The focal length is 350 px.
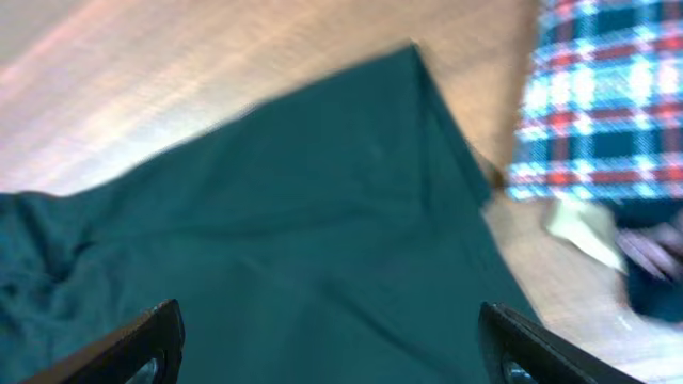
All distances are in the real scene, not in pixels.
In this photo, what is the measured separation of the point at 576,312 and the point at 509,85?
0.521 feet

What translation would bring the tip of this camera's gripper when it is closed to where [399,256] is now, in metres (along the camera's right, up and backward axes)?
(0.047, -0.014, -0.166)

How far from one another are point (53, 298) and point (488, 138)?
1.537 ft

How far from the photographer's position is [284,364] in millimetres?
287

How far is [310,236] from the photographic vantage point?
285 mm

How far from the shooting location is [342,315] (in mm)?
273

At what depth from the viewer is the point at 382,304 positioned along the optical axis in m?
0.263

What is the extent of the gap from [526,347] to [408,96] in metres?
0.221

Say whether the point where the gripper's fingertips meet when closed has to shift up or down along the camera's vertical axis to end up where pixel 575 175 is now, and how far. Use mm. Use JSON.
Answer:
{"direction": "up", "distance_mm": 44}

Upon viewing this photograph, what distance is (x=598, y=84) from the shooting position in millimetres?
199

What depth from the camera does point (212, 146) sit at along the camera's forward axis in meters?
0.326

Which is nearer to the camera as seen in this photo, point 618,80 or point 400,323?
point 618,80

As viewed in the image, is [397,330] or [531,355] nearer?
[531,355]

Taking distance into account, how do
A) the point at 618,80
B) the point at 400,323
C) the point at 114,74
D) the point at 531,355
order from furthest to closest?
1. the point at 114,74
2. the point at 400,323
3. the point at 618,80
4. the point at 531,355

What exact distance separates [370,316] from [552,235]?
0.460 ft

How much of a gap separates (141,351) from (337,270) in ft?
0.687

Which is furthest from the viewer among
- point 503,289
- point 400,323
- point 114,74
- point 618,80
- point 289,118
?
point 114,74

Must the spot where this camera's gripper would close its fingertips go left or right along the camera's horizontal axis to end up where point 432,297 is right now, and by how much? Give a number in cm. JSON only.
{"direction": "right", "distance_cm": 6.9}

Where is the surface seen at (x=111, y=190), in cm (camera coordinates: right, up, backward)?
(-24.1, 0.1, -36.6)

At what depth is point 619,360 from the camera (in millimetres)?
214

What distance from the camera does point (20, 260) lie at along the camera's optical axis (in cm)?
39.5

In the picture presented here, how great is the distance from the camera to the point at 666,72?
18.7cm

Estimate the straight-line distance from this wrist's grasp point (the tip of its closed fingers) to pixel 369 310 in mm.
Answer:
182

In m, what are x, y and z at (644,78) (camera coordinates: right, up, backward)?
(0.170, 0.063, -0.191)

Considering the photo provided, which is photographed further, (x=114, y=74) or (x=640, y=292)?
(x=114, y=74)

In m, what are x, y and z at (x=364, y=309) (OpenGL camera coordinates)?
(0.021, -0.092, -0.267)

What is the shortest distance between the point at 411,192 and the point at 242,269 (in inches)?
6.31
